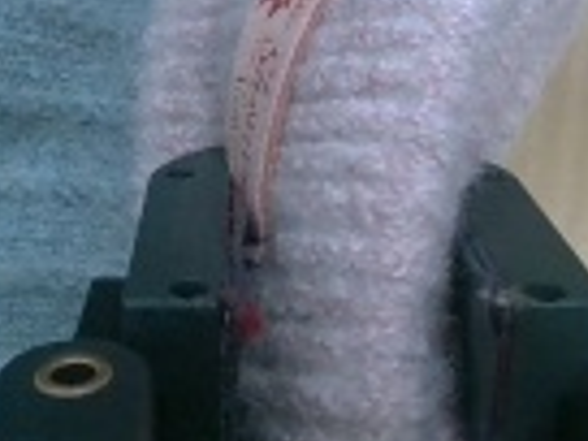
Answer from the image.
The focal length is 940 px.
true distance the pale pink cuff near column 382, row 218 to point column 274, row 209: 1.2 centimetres
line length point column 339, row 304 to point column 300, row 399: 1.0 centimetres
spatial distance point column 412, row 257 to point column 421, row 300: 0.4 centimetres
